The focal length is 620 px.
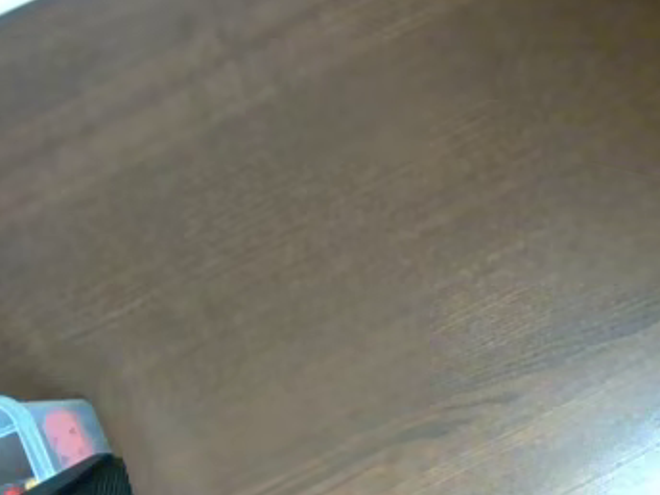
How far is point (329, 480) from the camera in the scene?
0.43 metres

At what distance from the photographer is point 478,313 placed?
0.43m

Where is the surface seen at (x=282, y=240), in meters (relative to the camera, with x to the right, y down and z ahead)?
(-0.032, -0.005, 0.459)

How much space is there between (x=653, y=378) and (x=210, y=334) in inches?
12.42

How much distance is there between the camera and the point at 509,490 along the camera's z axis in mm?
413

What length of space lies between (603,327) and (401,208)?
0.17m

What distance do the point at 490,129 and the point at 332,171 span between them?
0.393 ft

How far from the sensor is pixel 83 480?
88 mm

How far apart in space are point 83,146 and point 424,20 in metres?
0.27

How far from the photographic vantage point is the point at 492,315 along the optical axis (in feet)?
1.41

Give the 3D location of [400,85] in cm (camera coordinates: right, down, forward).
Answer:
(5.3, -12.1, 46.3)

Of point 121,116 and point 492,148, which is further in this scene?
point 121,116

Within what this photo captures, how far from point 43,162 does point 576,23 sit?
1.342ft

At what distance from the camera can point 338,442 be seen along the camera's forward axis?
1.424 feet

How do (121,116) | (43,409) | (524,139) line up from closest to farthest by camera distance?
(43,409)
(524,139)
(121,116)

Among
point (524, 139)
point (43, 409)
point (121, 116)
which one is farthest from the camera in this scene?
point (121, 116)

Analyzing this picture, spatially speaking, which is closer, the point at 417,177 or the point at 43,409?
the point at 43,409

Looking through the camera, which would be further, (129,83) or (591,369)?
(129,83)

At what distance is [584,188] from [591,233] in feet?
0.11

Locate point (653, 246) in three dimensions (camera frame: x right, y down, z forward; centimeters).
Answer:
(23.4, -0.1, 42.1)

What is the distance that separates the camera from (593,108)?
17.34 inches

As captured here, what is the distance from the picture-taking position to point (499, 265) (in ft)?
1.43

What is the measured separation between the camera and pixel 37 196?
1.599 feet
